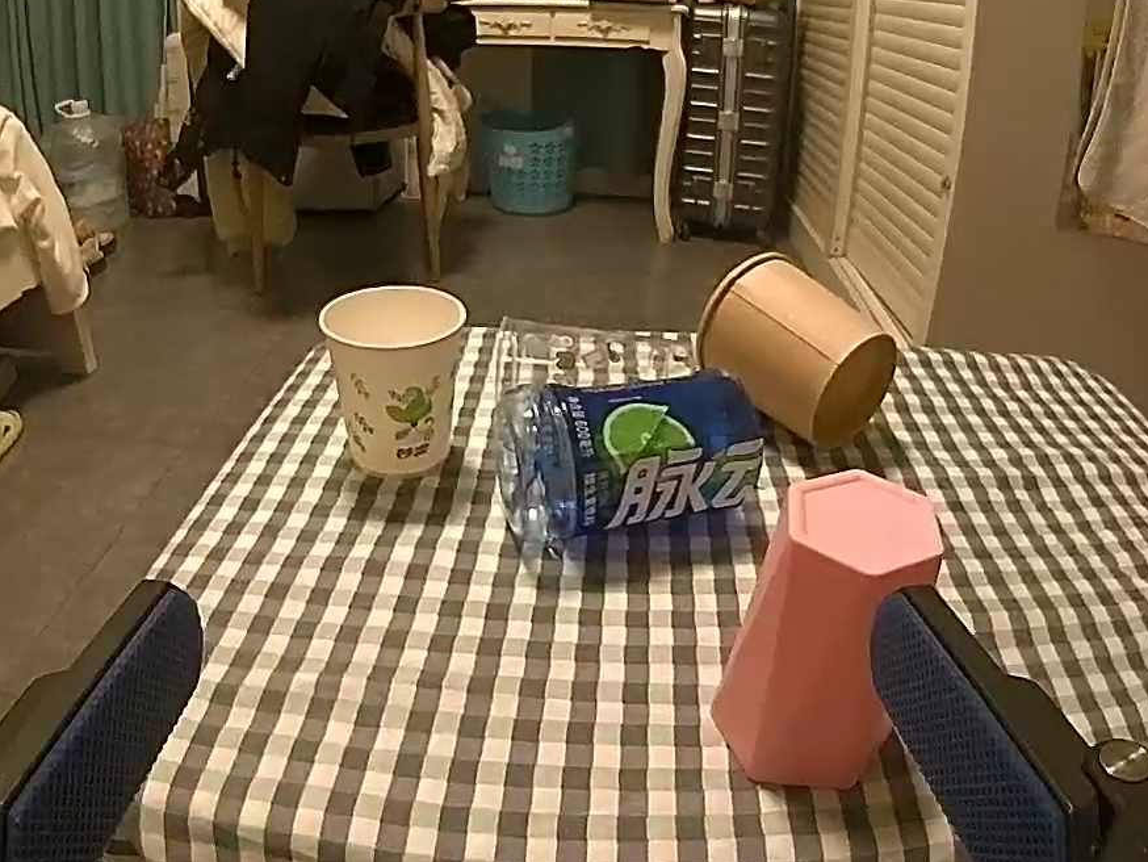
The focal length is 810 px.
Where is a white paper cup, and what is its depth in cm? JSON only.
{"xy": [394, 400], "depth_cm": 37.1}
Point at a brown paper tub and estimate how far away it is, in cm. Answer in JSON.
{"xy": [804, 347], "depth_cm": 39.7}
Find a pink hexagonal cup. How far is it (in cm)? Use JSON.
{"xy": [830, 630], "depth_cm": 20.8}
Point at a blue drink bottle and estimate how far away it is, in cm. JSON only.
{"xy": [633, 465], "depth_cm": 32.7}
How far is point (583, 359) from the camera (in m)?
0.394
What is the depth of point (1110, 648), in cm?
26.7
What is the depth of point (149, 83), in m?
2.793
